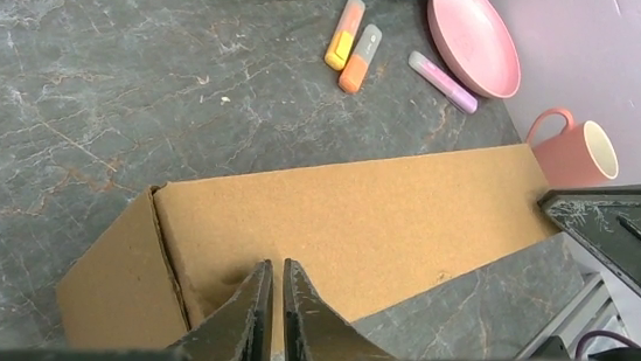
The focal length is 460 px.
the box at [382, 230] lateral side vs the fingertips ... right
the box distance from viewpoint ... 189 mm
